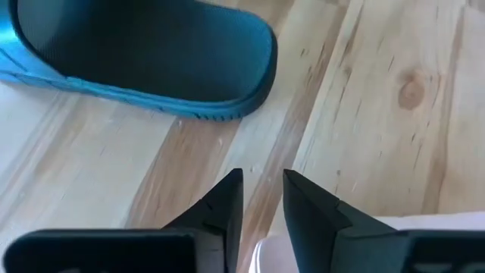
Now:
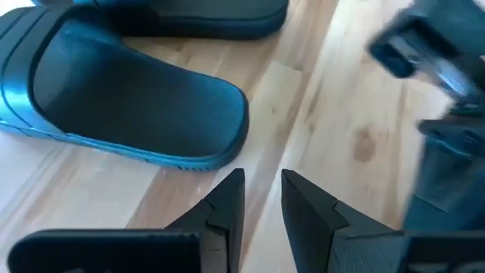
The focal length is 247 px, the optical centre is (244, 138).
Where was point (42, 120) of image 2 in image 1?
[36, 60]
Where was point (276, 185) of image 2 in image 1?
[308, 136]
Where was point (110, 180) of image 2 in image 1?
[121, 132]
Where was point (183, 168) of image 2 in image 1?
[201, 117]
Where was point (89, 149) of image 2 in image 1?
[96, 98]
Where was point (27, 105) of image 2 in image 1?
[14, 40]
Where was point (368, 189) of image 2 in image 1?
[414, 141]
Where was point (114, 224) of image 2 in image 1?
[130, 180]
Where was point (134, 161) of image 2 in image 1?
[146, 111]
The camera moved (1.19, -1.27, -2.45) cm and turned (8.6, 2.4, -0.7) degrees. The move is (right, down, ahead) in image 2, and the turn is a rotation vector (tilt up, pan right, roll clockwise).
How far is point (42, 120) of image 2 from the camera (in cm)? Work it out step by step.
Match in image 1: (36, 60)
Lens distortion: small
Corrected for the turn = (36, 60) rotated by (-8.6, -2.4, 0.7) degrees = (27, 95)
Disparity in y = 95 − 120 = -25 px
Pixels from centre = 95 − 138 = -43 px
Depth = (focal length × move down − pixels from centre × move ahead) ÷ disparity = (247 × (-1.27) − (-43) × (-2.45)) ÷ (-25) = (-313.69 − 105.35) ÷ (-25) = -419.04 ÷ (-25) = 16.8 cm
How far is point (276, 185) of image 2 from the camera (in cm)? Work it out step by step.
Match in image 1: (308, 136)
Lens distortion: small
Corrected for the turn = (308, 136) rotated by (-8.6, -2.4, 0.7) degrees = (297, 174)
Disparity in x = 297 − 276 = 21 px
Pixels from centre = 297 − 244 = 53 px
Depth = (focal length × move right − pixels from centre × move ahead) ÷ disparity = (247 × 1.19 − 53 × (-2.45)) ÷ 21 = (293.93 − (-129.85)) ÷ 21 = 423.78 ÷ 21 = 20.2 cm
